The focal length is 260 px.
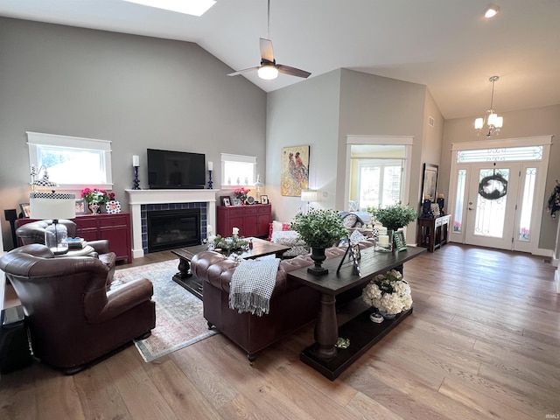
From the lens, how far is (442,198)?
6770mm

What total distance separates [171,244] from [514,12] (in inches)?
271

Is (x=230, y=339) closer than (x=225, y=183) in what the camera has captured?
Yes

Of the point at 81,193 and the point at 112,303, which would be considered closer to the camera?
the point at 112,303

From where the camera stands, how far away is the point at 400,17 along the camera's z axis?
155 inches

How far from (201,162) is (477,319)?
222 inches

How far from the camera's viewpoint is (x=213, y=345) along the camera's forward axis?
245 cm

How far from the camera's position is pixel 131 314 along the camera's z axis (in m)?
2.37

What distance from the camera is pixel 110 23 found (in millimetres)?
4539

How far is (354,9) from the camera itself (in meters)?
3.98

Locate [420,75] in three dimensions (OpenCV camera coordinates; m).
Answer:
(2.82, -2.70, 5.30)

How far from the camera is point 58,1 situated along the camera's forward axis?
3.78 metres

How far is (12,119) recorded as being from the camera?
4.10 meters

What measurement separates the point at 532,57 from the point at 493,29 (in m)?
1.14

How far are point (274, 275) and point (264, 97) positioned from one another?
6.37 m

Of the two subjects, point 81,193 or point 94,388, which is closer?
point 94,388

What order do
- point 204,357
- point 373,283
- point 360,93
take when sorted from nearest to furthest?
1. point 204,357
2. point 373,283
3. point 360,93

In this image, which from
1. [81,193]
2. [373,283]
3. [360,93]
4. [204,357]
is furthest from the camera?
[360,93]

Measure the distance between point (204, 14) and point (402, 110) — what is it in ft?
14.1

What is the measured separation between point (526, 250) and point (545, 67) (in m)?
3.87

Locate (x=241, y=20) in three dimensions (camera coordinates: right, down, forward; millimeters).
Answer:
(-706, -3436, 4785)

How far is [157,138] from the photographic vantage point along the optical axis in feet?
18.2

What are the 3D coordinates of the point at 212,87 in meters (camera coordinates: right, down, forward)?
(-1.60, -2.90, 6.23)
